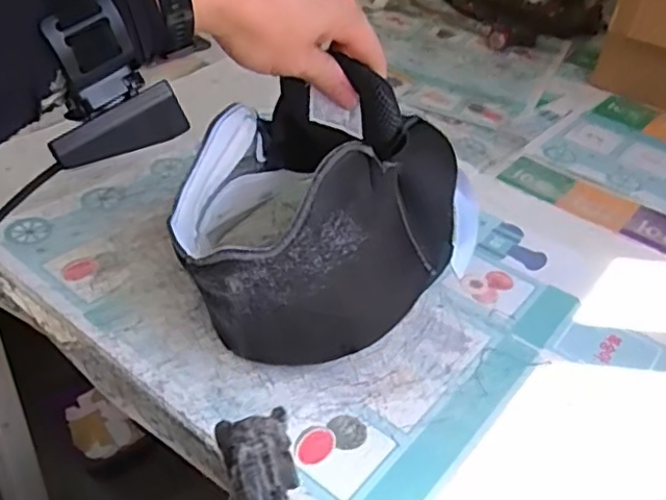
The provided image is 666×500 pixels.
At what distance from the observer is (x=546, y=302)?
589 mm

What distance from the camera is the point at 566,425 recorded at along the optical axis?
483 millimetres

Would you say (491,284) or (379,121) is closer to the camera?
(379,121)

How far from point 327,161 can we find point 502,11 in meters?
0.943

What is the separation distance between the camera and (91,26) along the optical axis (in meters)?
0.303

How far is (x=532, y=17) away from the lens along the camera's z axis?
1190 mm

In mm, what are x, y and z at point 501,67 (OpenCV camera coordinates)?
(270, -294, 1058)

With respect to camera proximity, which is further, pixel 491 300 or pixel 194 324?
pixel 491 300

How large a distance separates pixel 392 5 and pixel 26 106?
1.029 m

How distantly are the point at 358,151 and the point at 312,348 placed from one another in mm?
143

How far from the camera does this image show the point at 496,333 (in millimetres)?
548

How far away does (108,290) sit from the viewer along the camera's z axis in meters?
0.540

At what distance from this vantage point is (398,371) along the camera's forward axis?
0.503 metres

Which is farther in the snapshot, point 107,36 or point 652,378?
point 652,378

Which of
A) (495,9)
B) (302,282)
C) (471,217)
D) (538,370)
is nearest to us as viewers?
(302,282)

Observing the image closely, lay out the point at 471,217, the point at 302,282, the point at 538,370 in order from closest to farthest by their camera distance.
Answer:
the point at 302,282 < the point at 538,370 < the point at 471,217

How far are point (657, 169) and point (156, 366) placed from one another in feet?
2.122

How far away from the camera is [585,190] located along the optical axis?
76.2 centimetres

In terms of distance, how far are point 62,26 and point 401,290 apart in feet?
0.894

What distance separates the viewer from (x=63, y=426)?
1.186m

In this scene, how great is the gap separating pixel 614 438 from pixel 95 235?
0.463 metres

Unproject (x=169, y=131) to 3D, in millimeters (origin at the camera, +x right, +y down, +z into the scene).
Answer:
(-91, -66, 360)

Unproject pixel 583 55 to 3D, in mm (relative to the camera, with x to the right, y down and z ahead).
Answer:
(453, -352, 1198)
